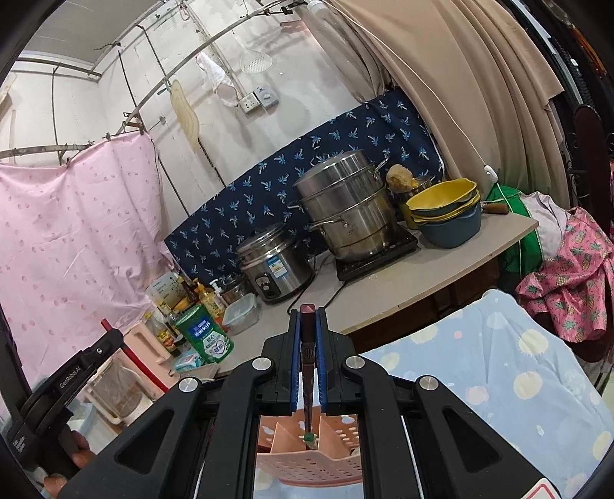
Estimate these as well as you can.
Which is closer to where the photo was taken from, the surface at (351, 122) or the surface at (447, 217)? the surface at (447, 217)
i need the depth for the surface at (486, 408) 21.3 cm
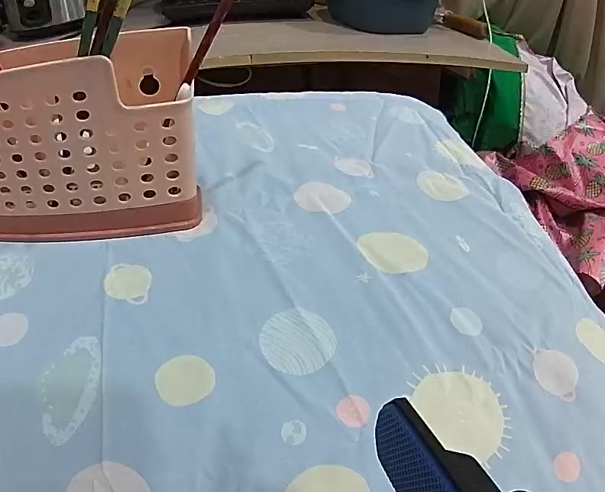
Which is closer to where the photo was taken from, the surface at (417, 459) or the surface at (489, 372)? the surface at (417, 459)
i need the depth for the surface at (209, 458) 21.8 cm
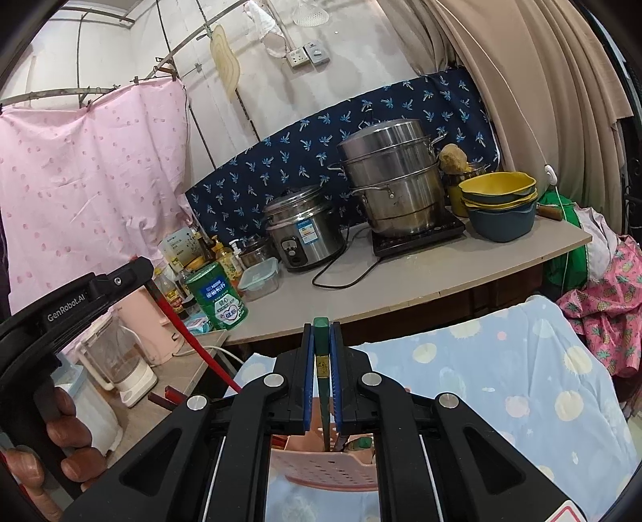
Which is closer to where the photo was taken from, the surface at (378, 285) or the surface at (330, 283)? the surface at (378, 285)
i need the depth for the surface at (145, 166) 81.9 cm
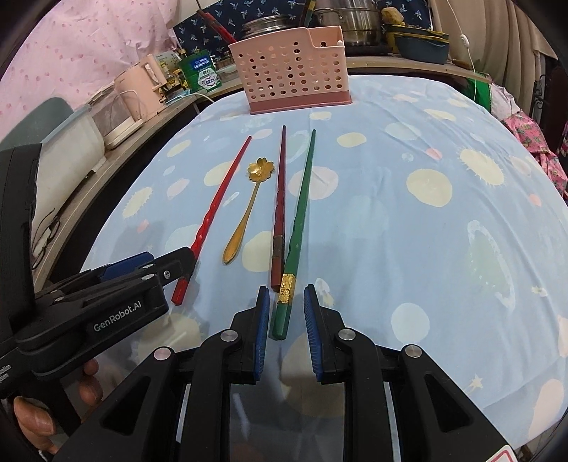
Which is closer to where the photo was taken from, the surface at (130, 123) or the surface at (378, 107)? the surface at (378, 107)
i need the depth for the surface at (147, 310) 8.0 cm
